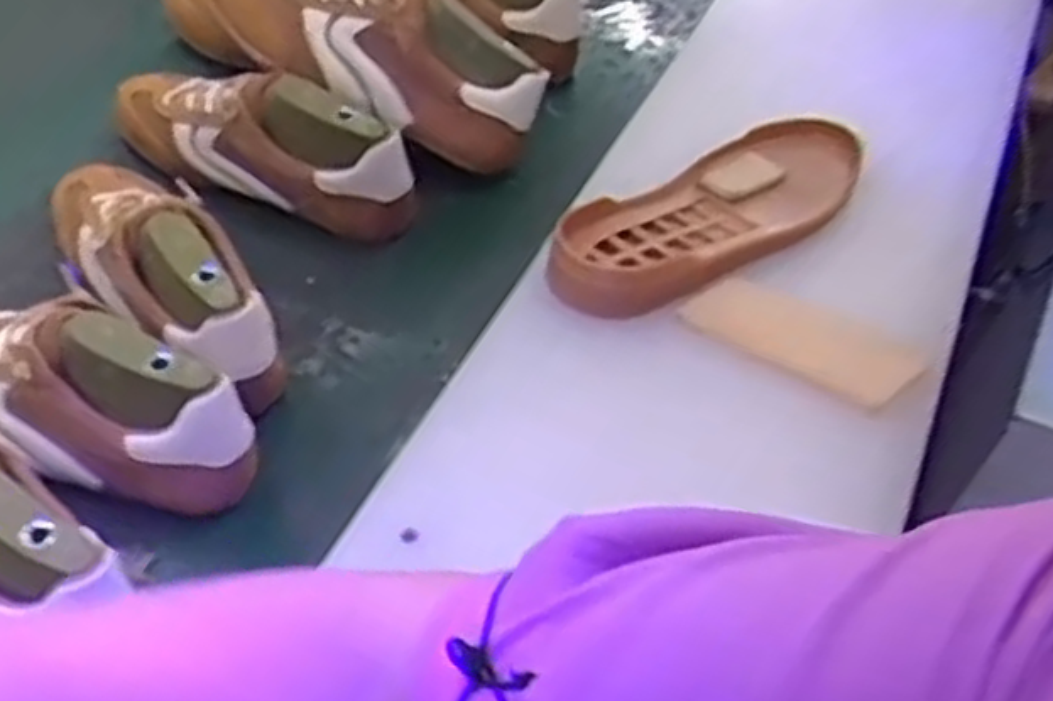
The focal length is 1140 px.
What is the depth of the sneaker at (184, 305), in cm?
74.2
